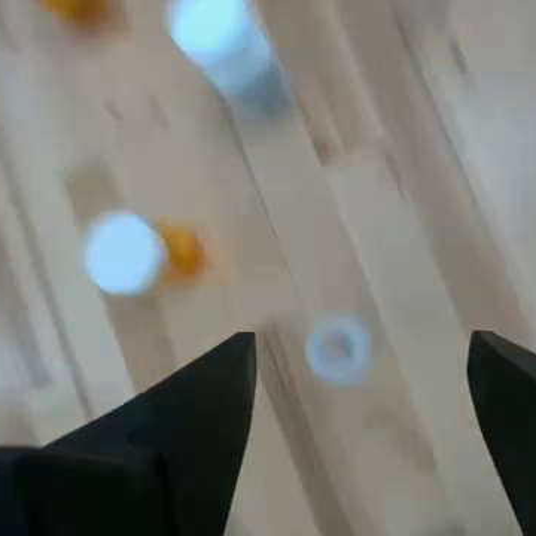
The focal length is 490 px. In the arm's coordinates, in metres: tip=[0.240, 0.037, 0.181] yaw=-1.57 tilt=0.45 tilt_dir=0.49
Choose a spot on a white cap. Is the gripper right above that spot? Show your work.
White cap: pixel (124, 247)
Going straight down, the gripper lands at: (405, 311)
Gap right in the image ≈ -0.148 m
Gap up in the image ≈ 0.036 m
Image right, in the arm's axes = (cos(yaw), sin(yaw)) = (cos(-1.57), sin(-1.57)) = (0.001, -1.000)
Image up, in the arm's axes = (-sin(yaw), cos(yaw)) = (1.000, 0.001)
Move = gap right × image right + gap up × image up = -0.148 × (0.001, -1.000) + 0.036 × (1.000, 0.001) = (0.036, 0.148) m
Target = tip + move = (0.240, 0.037) + (0.036, 0.148) = (0.276, 0.185) m
Distance to move = √(0.036² + 0.148²) = 0.152 m
Lined up (within 0.02 m)? 0.152 ≥ 0.02, so no
